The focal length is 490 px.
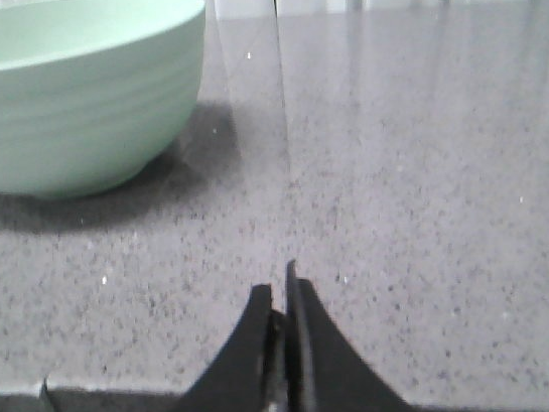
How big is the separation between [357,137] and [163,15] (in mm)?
167

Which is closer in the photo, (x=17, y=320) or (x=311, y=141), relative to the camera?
(x=17, y=320)

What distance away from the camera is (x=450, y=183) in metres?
0.288

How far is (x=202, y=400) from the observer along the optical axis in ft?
0.232

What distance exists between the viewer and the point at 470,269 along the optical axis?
22.6 centimetres

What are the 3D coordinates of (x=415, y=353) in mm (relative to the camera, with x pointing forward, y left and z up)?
(190, -53, -55)

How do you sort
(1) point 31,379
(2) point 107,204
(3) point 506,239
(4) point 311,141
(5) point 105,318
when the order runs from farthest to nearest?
(4) point 311,141 → (2) point 107,204 → (3) point 506,239 → (5) point 105,318 → (1) point 31,379

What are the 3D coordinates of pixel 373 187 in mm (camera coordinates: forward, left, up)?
(293, -58, 11)

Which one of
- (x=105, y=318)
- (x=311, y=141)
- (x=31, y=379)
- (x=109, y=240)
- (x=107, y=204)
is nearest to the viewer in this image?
(x=31, y=379)

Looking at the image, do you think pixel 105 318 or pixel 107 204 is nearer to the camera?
pixel 105 318

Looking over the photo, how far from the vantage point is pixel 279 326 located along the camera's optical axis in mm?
95

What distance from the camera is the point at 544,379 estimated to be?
0.176m

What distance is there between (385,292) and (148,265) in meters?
0.115

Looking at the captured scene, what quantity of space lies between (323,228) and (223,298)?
0.227ft

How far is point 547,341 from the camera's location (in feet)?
0.621

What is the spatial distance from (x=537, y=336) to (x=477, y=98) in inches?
9.89

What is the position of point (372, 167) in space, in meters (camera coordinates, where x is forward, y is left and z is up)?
(0.313, -0.062, 0.024)

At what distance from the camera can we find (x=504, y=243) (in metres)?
0.240

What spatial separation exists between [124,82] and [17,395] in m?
0.144

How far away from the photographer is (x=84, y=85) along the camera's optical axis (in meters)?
0.231

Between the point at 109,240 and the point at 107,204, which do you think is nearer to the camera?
the point at 109,240

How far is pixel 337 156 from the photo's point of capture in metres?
0.330

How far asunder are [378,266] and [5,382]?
0.530 ft
